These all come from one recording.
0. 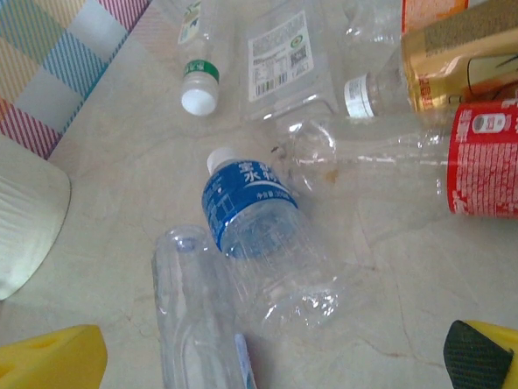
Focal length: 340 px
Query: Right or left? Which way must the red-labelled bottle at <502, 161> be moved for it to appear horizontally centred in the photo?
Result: left
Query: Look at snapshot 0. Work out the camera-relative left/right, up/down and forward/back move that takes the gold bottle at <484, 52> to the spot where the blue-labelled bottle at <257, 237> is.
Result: left 0.124 meters, then down 0.104 meters, then forward 0.057 meters
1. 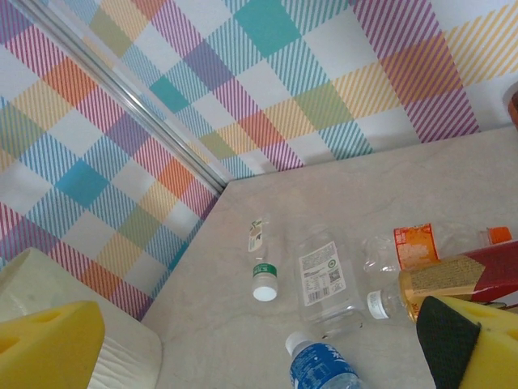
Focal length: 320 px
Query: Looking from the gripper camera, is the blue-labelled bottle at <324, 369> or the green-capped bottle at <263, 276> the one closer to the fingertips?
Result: the blue-labelled bottle
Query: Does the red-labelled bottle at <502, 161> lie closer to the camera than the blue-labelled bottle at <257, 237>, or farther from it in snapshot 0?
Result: closer
